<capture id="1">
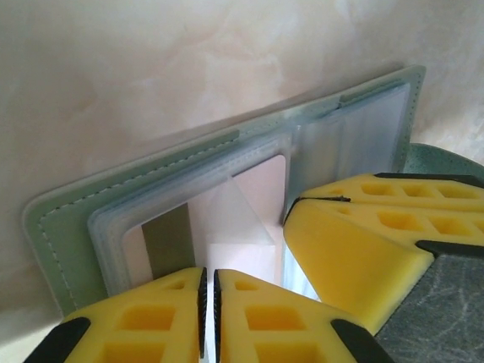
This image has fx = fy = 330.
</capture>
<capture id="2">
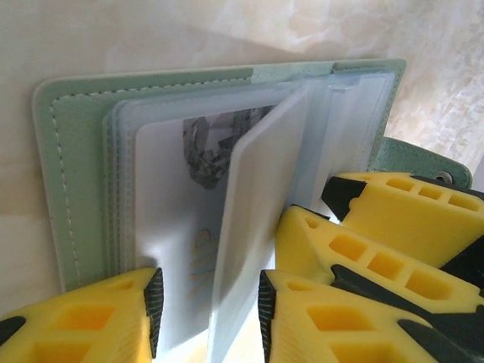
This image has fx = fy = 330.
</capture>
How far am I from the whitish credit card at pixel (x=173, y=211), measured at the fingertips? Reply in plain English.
The gap from the gripper tips to the whitish credit card at pixel (x=173, y=211) is around 2.4 centimeters.
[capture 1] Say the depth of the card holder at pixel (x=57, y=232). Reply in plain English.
The z-distance from the camera to the card holder at pixel (x=57, y=232) is 7.5 centimeters.
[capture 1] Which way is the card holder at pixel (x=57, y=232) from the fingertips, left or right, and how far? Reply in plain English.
To line the gripper up with the card holder at pixel (x=57, y=232), it needs to move 3.5 centimeters left.
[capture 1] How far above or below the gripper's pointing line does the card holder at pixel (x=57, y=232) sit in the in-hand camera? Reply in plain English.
In the gripper frame, the card holder at pixel (x=57, y=232)'s up/down displacement from the approach line is 2.5 centimeters up.
